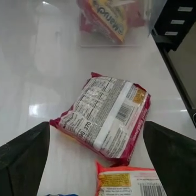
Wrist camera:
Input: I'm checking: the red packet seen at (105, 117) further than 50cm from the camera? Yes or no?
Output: no
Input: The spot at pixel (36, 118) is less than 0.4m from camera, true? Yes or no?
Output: yes
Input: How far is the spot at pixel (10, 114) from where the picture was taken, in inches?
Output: 10.1in
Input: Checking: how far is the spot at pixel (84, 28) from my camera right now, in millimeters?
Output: 343mm
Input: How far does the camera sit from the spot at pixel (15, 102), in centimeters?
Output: 26.9cm
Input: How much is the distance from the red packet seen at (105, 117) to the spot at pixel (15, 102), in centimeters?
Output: 14.4cm
